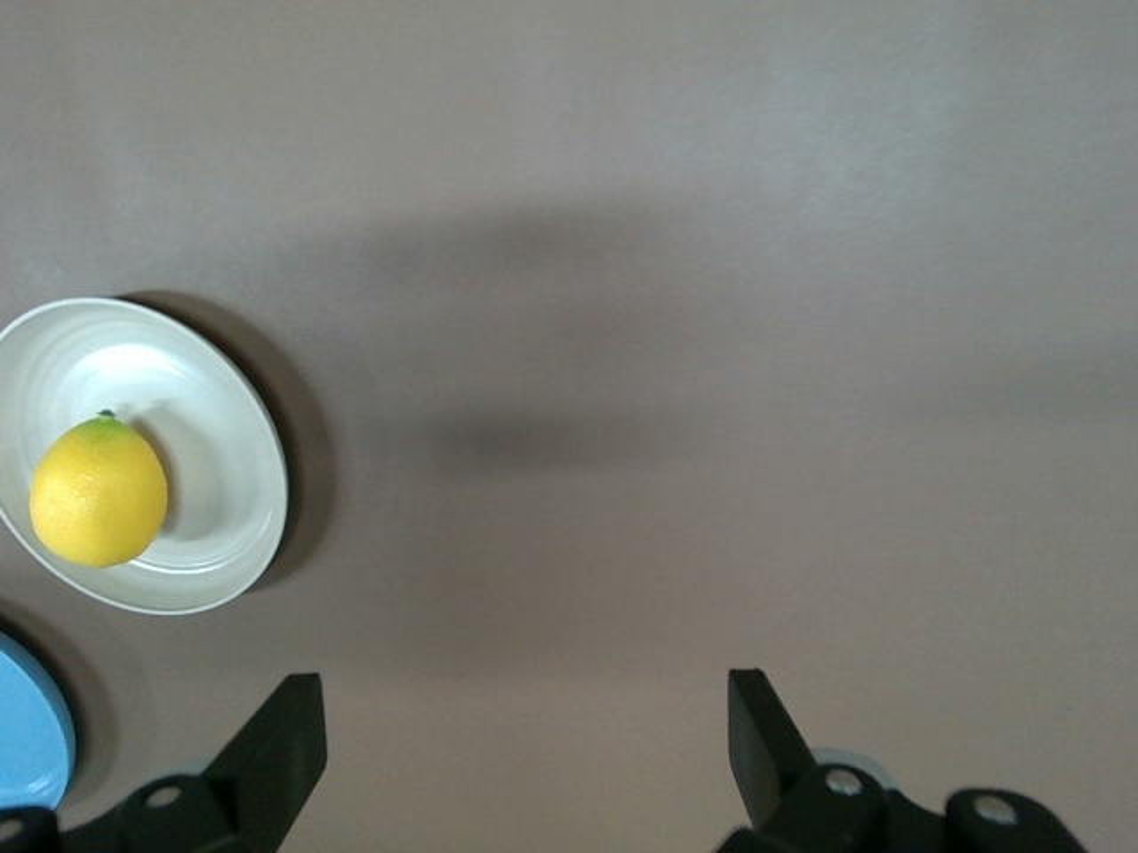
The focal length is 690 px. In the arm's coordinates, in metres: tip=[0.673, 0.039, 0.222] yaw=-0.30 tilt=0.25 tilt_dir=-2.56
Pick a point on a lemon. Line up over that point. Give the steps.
Lemon: at (100, 493)
Spot straight below the gripper: (614, 412)
Gap right in the image ~ -0.276 m
Gap up in the image ~ -0.037 m
Image right, in the arm's axes = (cos(yaw), sin(yaw)) = (cos(-0.30), sin(-0.30)) = (0.955, -0.296)
Image up, in the arm's axes = (-sin(yaw), cos(yaw)) = (0.296, 0.955)
Move = gap right * image right + gap up * image up = -0.276 * (0.955, -0.296) + (-0.037) * (0.296, 0.955) = (-0.275, 0.046) m
Target = tip + move = (0.673, 0.039) + (-0.275, 0.046) = (0.398, 0.085) m
Distance to move = sqrt((-0.275)**2 + 0.046**2) = 0.279 m
Lined up before moving (within 0.02 m)? 0.279 >= 0.02, so no
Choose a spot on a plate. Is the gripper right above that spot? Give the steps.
Plate: at (77, 356)
Spot straight below the gripper: (614, 412)
Gap right in the image ~ -0.314 m
Gap up in the image ~ 0.030 m
Image right, in the arm's axes = (cos(yaw), sin(yaw)) = (cos(-0.30), sin(-0.30)) = (0.955, -0.296)
Image up, in the arm's axes = (-sin(yaw), cos(yaw)) = (0.296, 0.955)
Move = gap right * image right + gap up * image up = -0.314 * (0.955, -0.296) + 0.030 * (0.296, 0.955) = (-0.291, 0.122) m
Target = tip + move = (0.673, 0.039) + (-0.291, 0.122) = (0.382, 0.161) m
Distance to move = sqrt((-0.291)**2 + 0.122**2) = 0.316 m
Lined up (within 0.02 m)? 0.316 >= 0.02, so no
